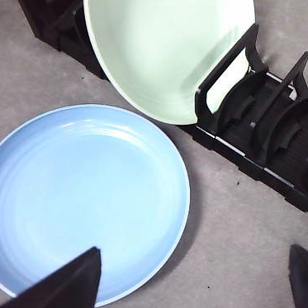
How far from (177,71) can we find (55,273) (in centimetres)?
31.2

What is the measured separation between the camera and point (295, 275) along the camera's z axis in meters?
0.106

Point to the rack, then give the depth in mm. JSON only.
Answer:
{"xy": [295, 145], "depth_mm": 381}

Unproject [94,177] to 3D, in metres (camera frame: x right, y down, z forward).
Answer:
(-0.059, 0.023, 0.379)

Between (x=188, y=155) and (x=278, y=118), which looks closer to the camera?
(x=278, y=118)

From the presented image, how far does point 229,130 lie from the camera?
389mm

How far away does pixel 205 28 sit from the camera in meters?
0.398

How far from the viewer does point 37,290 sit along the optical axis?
0.307ft

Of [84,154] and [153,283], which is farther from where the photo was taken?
[84,154]

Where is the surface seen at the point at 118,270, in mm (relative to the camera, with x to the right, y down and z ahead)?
(-32, 105, 336)

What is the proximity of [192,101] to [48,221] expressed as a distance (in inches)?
7.26

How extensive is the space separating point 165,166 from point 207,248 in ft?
0.296

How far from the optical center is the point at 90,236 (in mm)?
353

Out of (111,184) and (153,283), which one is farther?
(111,184)

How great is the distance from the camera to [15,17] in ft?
1.601

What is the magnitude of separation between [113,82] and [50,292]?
250 millimetres

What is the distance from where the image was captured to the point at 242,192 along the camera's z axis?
0.370 m

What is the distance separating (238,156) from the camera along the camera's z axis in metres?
0.371
